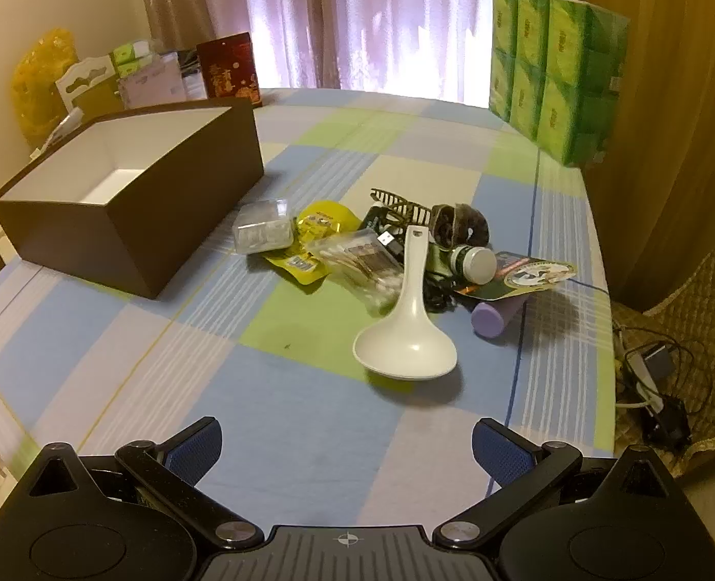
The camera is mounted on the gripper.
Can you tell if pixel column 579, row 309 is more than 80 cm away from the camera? no
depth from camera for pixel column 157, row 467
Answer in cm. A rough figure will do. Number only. 7
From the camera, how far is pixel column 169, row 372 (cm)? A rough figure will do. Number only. 29
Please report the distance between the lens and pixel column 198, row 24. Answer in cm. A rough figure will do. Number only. 150
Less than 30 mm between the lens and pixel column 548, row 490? no
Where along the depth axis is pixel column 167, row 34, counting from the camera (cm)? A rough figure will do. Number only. 156
